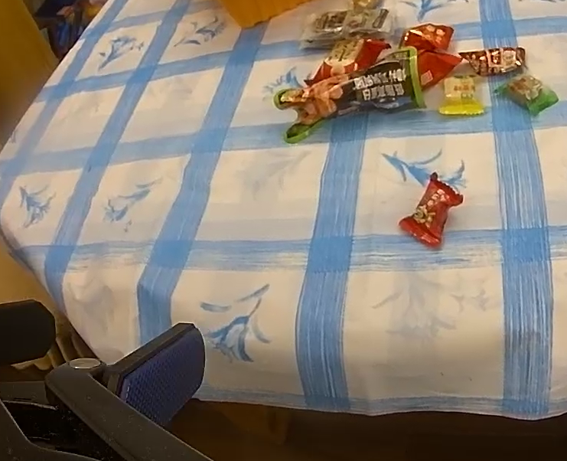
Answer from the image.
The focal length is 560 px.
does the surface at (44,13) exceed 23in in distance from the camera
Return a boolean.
True
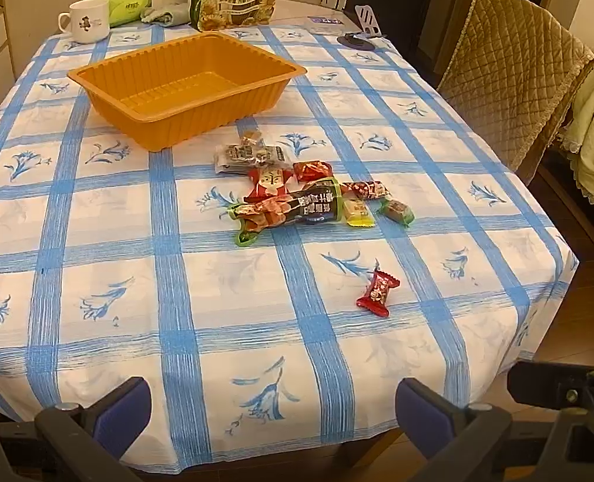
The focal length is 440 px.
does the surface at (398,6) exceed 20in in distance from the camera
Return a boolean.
True
